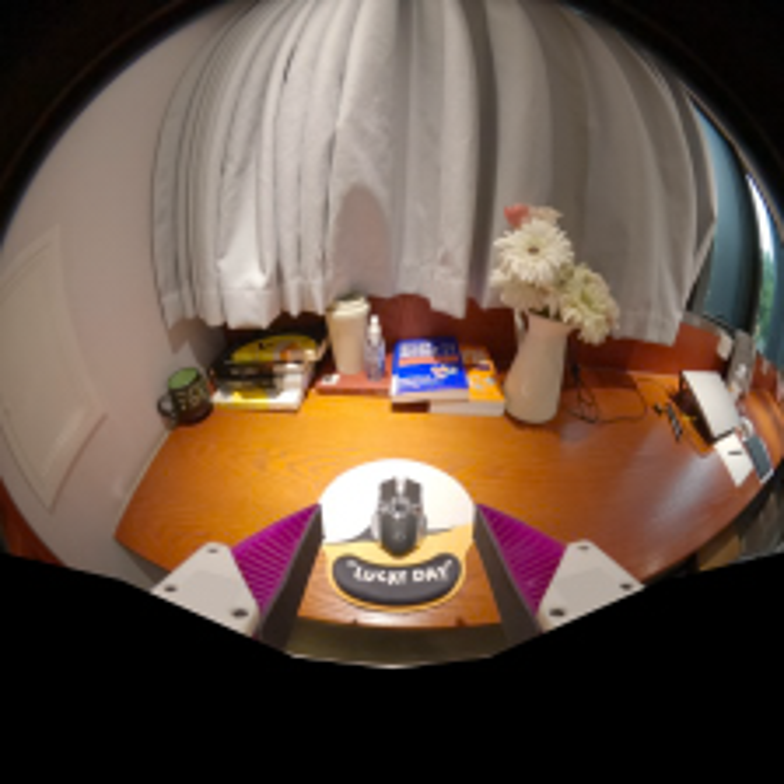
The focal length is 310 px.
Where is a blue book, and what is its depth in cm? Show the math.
Location: (421, 369)
Edge pixels: (393, 369), (463, 369)
Apparent size = 463 - 393 = 70 px
Physical size ≈ 14.4 cm
Distance from the camera = focal length × physical size / apparent size = 310 × 14.4 / 70 = 63.8 cm
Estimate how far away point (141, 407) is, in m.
0.45
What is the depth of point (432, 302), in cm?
55.4
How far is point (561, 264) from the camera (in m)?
0.35
